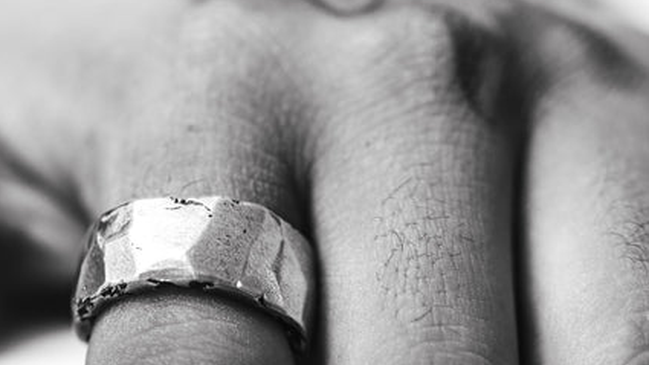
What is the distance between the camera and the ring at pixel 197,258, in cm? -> about 14.4 centimetres
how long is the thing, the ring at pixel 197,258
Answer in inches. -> about 0.9 inches
